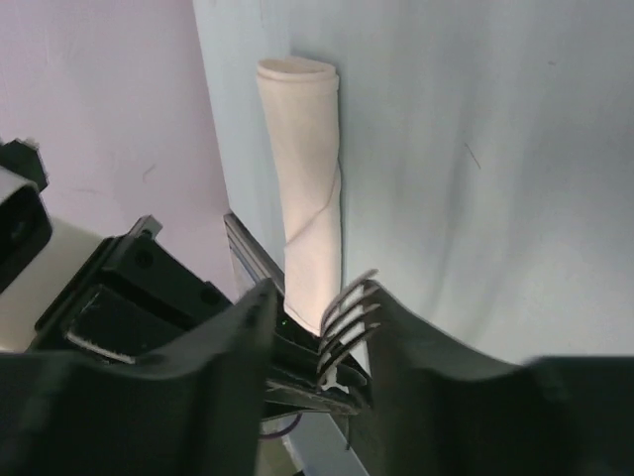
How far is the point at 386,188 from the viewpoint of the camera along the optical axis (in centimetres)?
26.9

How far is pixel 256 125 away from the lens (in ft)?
1.517

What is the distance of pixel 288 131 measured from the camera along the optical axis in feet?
0.997

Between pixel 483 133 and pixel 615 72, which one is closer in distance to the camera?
pixel 615 72

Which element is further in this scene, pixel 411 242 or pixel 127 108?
pixel 127 108

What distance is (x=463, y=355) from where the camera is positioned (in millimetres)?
76

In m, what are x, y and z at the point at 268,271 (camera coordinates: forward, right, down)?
(0.600, -0.081, 0.047)

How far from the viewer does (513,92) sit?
167 mm

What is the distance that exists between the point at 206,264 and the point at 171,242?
0.294 ft

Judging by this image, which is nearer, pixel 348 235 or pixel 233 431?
pixel 233 431

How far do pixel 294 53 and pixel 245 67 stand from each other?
0.133 metres

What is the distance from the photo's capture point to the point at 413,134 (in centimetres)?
22.9

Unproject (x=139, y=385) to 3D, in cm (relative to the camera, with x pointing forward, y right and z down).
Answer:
(4.4, -2.1, 1.6)

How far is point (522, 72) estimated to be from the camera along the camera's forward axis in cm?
16.1

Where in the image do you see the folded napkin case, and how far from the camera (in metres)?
[302, 178], 0.326 metres

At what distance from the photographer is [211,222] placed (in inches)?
29.85

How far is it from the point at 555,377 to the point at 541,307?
0.581ft
